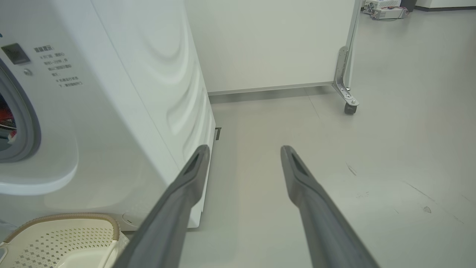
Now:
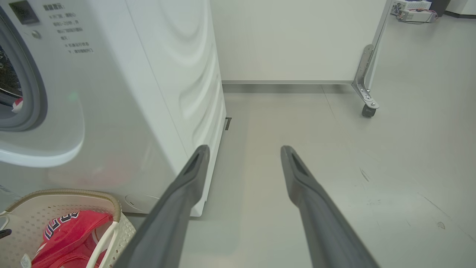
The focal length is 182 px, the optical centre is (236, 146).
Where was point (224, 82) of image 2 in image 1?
[210, 93]
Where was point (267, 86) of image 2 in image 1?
[253, 93]
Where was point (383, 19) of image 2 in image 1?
[353, 21]
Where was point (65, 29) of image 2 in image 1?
[55, 66]
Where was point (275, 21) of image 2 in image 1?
[253, 33]
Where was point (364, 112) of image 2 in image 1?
[346, 110]
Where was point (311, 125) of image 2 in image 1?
[297, 127]
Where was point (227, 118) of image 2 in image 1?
[216, 128]
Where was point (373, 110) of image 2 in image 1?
[354, 107]
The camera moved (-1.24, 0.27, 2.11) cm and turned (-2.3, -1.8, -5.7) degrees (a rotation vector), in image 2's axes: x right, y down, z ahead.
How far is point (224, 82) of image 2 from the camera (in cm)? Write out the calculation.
Match in image 1: (210, 93)
Lens distortion: small
Without the rotation = (210, 93) rotated by (2.3, 1.8, 5.7) degrees = (221, 83)
Shift in x = 221 - 224 = -3 px, too small to triangulate
Estimated depth: about 90.7 cm
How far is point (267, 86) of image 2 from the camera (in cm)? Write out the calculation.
Match in image 1: (253, 93)
Lens distortion: small
Without the rotation = (253, 93) rotated by (2.3, 1.8, 5.7) degrees = (265, 87)
Shift in x = 265 - 267 = -2 px, too small to triangulate
Estimated depth: about 102.5 cm
